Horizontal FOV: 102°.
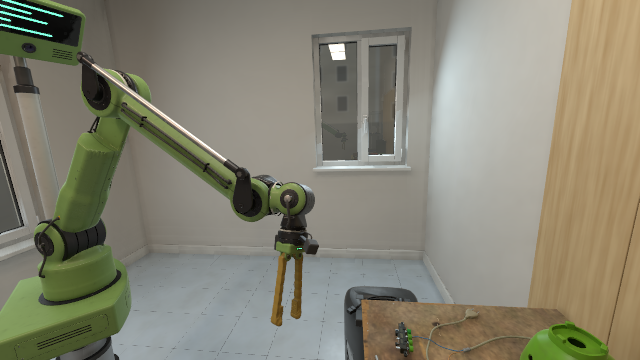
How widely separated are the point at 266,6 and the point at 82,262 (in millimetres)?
2299

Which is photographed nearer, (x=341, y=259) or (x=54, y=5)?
(x=54, y=5)

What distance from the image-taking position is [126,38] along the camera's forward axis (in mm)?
2457

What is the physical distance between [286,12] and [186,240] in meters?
2.477

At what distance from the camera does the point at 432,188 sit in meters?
2.269

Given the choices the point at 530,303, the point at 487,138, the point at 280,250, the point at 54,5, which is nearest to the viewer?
the point at 280,250

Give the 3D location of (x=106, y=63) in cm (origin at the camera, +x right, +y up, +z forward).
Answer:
(-199.6, 108.9, 243.1)

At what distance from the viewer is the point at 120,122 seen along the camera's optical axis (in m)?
0.710

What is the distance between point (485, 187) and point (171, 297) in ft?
7.825

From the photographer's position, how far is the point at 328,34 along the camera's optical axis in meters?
2.269

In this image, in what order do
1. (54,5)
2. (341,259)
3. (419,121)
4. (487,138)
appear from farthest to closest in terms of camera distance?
1. (341,259)
2. (419,121)
3. (487,138)
4. (54,5)

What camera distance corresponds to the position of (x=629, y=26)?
0.635 metres

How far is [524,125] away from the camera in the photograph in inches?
41.46

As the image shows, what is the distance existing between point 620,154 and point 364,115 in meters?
1.850

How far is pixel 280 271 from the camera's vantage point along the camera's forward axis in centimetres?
56.4

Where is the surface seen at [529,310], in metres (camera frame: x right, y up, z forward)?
(0.693, -0.431, 0.860)

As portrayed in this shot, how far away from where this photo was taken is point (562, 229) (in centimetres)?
84.3

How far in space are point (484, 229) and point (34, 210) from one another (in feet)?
9.952

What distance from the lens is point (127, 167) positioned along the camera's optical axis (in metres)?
2.648

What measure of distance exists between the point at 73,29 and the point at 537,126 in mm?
1665

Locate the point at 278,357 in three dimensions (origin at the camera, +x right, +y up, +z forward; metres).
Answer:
(-0.243, -1.041, 1.525)

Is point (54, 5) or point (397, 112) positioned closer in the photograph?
point (54, 5)

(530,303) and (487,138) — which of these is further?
(487,138)
